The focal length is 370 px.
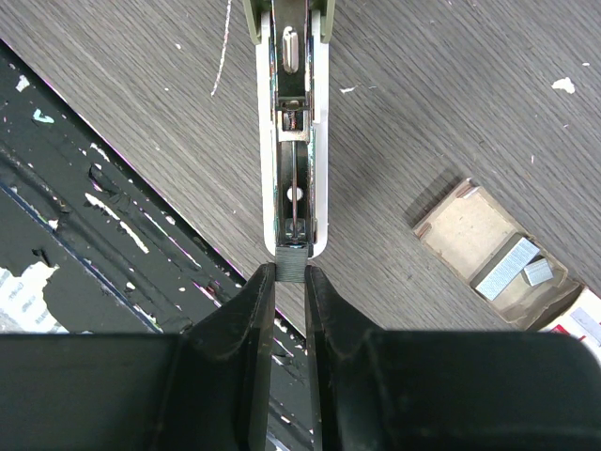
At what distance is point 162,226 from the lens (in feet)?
0.71

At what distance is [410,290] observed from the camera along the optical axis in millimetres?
209

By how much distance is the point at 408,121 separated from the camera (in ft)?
0.63

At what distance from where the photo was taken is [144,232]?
0.715 ft

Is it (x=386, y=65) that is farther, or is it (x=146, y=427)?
(x=386, y=65)

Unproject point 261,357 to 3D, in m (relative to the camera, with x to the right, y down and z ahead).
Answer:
(-0.008, 0.029, 0.083)

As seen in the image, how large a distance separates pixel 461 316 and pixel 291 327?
0.10m

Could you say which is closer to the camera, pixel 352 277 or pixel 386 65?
pixel 386 65

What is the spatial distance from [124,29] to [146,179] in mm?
81

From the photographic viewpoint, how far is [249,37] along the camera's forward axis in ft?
0.63

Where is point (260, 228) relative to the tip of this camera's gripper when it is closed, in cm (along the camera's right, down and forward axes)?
(-1.8, -1.8, 6.2)

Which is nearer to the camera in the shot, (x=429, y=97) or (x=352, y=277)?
(x=429, y=97)

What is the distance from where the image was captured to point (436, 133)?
0.19 metres

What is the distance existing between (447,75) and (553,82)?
0.05 m

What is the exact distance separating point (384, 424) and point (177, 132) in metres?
0.20

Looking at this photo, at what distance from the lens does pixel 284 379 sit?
227mm

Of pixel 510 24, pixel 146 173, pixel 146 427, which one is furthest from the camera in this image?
pixel 146 173

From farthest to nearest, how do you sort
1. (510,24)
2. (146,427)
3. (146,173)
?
(146,173) → (510,24) → (146,427)

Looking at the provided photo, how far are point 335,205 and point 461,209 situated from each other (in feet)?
0.22

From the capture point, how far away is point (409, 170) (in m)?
0.20

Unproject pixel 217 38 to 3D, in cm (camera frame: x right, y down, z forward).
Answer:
(-4.1, -10.1, 19.3)

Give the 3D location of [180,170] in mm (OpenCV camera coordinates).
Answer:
(-65, -34, 209)

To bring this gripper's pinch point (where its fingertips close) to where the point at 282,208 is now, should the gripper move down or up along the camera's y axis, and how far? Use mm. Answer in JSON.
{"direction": "up", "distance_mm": 27}

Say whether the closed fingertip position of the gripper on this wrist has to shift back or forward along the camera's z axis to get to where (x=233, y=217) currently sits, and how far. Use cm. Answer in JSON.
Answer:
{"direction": "forward", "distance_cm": 6.2}

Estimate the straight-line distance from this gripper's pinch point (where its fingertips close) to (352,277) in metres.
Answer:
0.07

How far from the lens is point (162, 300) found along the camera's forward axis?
0.22m

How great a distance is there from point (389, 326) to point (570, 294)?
0.312ft
